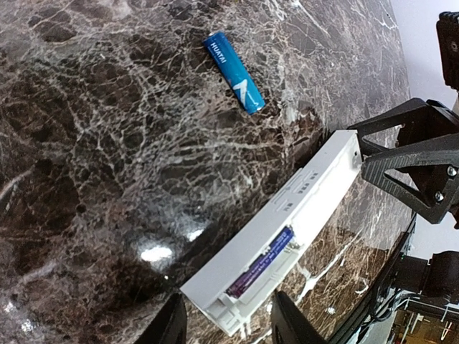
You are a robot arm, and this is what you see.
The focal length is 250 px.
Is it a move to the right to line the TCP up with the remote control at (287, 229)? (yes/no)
Yes.
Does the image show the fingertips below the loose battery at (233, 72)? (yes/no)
Yes.
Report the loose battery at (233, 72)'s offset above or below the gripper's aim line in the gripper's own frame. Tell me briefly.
Go 8.6 cm up.
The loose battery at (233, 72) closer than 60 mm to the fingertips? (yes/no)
No.
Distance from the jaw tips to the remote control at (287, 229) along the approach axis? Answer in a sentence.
The remaining forward travel before the fingers are even with the remote control at (287, 229) is 3.3 cm.
